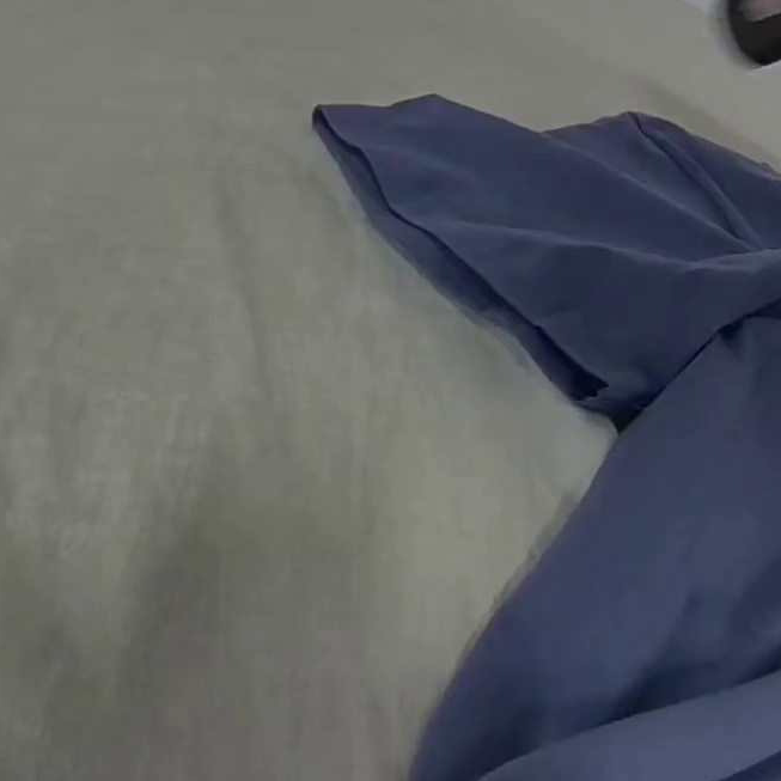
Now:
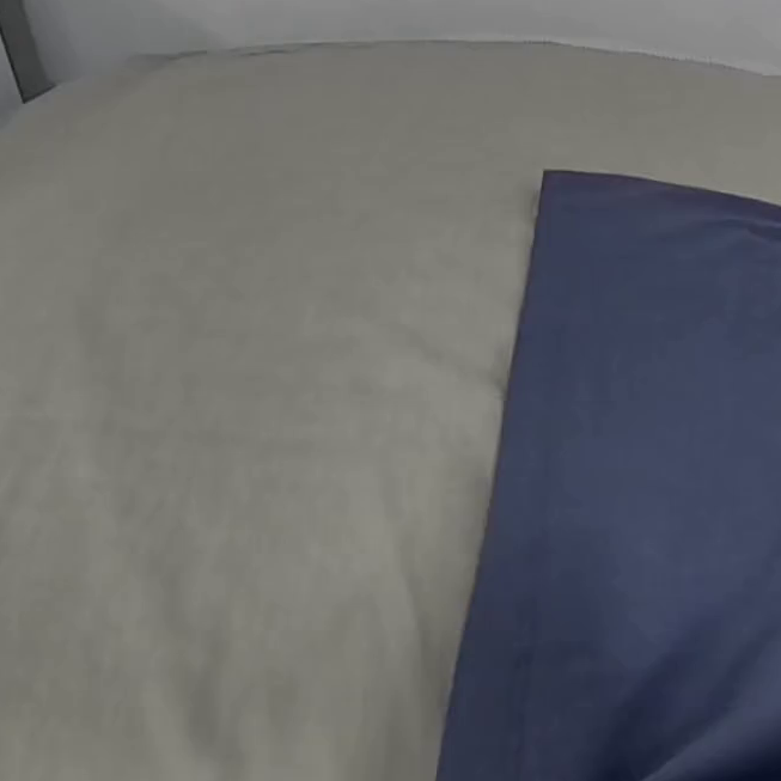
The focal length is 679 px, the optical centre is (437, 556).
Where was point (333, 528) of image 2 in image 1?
[145, 241]
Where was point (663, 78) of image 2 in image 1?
out of view
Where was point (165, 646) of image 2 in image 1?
out of view
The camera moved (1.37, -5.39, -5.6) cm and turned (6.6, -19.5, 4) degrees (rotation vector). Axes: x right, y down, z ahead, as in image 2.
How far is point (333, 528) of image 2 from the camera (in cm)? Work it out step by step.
In image 1: (145, 241)
Lens distortion: too large to triangulate
Depth by eye ≈ 25.4 cm
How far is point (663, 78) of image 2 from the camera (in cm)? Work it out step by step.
In image 1: out of view, so can't triangulate
Depth by eye ≈ 60.5 cm
